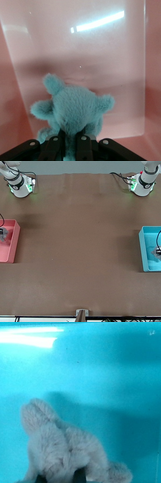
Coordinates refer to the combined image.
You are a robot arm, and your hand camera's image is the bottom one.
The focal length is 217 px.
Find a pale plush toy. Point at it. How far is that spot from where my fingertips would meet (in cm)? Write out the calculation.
Where the fingertips would meet: pixel (63, 480), depth ≈ 16.4 cm
Pale plush toy: pixel (64, 449), depth ≈ 14.7 cm
Ahead = object depth - fingertip depth = 14.7 - 16.4 = -1.7 cm
Right of the fingertips ≈ 0.2 cm
Down from the fingertips ≈ -2.8 cm
Distance = √(ahead² + right² + down²) = √((-1.7)² + 0.2² + (-2.8)²) = 3.3 cm
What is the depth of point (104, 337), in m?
0.207
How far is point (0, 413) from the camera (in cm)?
23.3
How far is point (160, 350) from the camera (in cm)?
20.8
